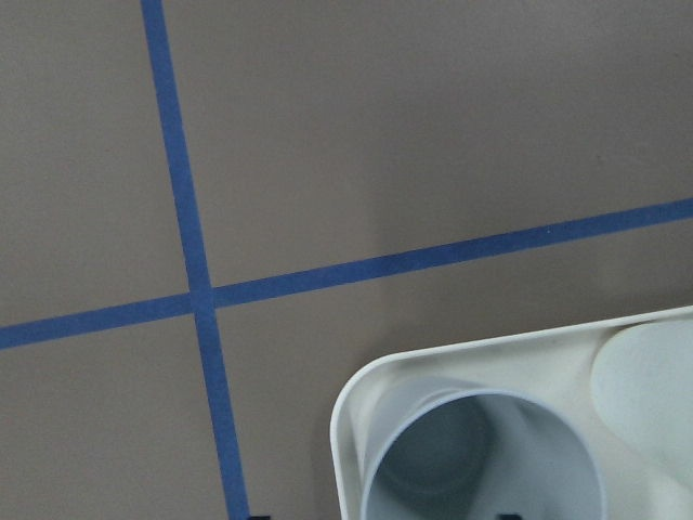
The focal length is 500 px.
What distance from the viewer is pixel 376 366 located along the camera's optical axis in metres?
0.229

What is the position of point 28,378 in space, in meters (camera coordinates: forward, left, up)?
(0.231, 0.146, -0.053)

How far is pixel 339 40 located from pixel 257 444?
19.9 centimetres

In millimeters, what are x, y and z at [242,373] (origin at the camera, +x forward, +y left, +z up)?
(236, 49, -52)

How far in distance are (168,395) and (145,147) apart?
0.117 meters

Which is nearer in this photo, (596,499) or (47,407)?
(596,499)

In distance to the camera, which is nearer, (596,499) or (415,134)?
(596,499)

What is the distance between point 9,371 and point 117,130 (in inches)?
4.81

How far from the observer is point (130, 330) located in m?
0.235

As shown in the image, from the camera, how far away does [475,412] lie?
23.5 cm

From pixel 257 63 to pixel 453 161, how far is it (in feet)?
0.352

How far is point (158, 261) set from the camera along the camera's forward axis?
0.237 meters

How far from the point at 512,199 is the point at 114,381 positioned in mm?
209

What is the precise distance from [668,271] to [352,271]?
6.25 inches

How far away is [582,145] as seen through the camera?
0.253 m

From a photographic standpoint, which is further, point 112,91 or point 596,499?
point 112,91

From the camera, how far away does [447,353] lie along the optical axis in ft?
0.780

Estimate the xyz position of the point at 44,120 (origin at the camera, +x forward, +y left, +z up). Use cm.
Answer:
(23.8, 14.3, 6.7)

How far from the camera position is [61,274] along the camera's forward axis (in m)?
0.234

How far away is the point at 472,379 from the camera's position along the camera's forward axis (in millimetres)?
238

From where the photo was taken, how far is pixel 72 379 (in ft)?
0.761
